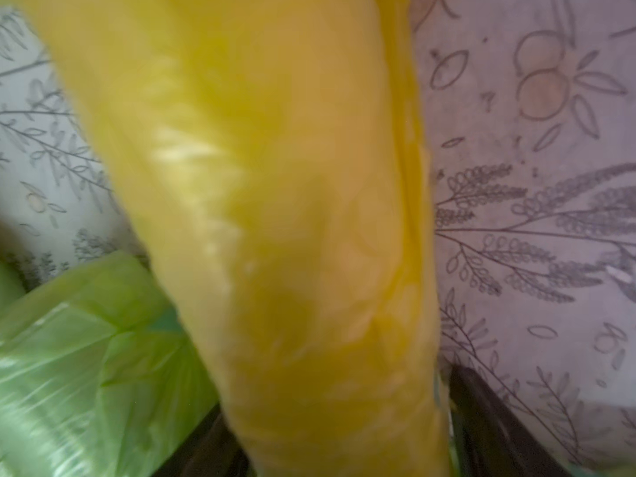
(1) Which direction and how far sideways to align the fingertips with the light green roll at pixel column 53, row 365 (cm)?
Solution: left 8.3
